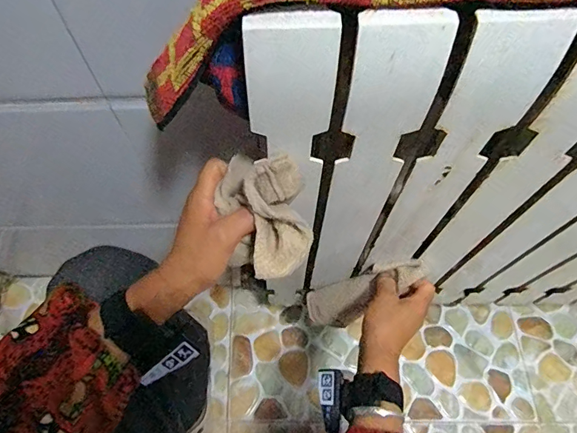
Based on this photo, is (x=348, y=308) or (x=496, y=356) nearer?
(x=348, y=308)

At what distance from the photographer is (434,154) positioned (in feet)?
1.143

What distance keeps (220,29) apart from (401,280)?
40.6 cm

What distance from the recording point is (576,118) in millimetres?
313

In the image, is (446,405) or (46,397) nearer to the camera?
(46,397)

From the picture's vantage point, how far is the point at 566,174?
1.234 feet

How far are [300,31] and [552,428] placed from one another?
34.98 inches

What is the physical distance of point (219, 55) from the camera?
0.898 feet

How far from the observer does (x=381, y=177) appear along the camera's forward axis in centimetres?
37.5

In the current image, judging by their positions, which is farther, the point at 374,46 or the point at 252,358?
the point at 252,358

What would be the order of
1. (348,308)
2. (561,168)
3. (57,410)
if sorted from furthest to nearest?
(348,308) → (561,168) → (57,410)

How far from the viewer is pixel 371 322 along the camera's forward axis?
0.507 meters

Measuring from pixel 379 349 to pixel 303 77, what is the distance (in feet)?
1.114

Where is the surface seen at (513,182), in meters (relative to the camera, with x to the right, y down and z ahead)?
(0.203, -0.031, 0.385)

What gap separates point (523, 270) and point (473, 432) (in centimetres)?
37.4

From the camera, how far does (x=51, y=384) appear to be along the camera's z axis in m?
0.329

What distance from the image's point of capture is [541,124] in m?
0.318

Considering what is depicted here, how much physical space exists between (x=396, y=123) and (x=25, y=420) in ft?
1.225

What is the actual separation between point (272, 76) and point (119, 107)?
0.754ft

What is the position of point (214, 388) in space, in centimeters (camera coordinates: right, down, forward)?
(-14.8, 34.0, 80.7)

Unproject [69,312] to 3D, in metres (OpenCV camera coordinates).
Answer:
(-0.189, 0.083, 0.343)

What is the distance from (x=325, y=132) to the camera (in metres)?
0.316

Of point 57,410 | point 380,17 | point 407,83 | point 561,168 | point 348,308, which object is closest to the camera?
point 380,17
